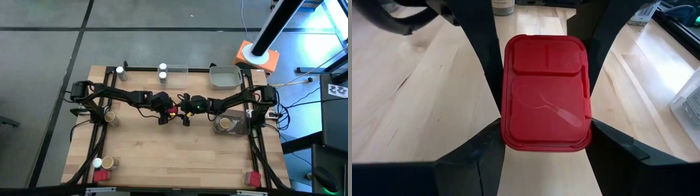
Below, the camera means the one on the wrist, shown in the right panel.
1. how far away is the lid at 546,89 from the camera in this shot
Approx. 8.9 cm.
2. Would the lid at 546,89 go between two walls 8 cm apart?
Yes.
